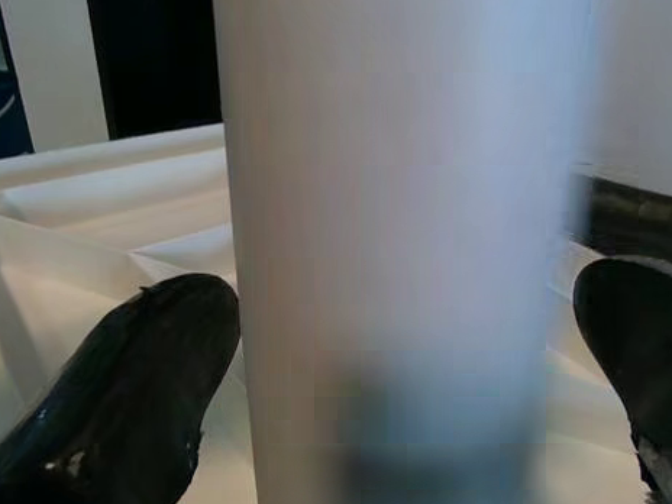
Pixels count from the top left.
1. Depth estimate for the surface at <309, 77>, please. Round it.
3 in
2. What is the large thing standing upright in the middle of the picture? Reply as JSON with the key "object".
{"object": "smooth pale cylinder"}
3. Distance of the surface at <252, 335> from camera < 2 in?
no
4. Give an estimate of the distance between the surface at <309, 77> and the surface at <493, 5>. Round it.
1 in
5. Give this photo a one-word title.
Closeup
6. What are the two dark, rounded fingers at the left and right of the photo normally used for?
Gripping and holding objects
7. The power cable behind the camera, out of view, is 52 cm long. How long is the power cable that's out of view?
52 cm
